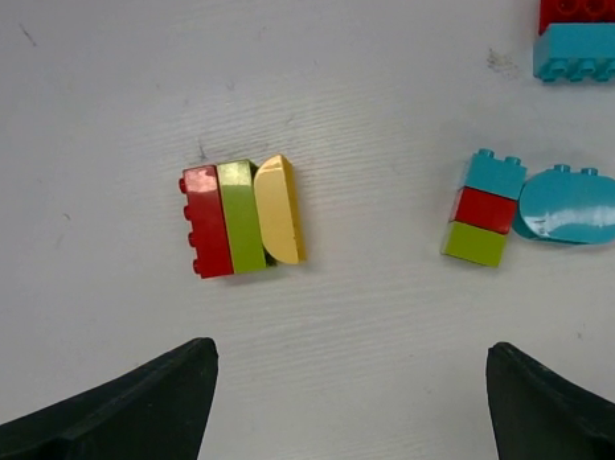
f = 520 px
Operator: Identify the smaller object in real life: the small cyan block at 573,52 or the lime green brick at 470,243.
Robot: lime green brick
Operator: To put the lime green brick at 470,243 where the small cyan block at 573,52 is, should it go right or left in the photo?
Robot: right
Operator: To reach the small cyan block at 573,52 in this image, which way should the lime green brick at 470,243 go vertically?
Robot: up
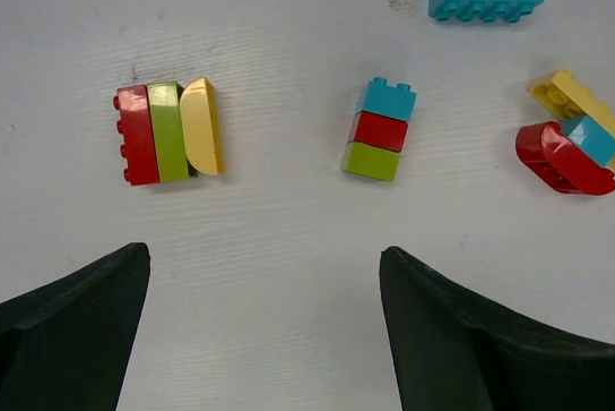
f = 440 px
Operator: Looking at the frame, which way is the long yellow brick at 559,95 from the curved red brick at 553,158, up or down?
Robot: up
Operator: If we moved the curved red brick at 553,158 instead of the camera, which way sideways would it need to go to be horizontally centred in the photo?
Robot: left
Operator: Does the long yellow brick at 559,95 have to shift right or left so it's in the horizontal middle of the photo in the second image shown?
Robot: left
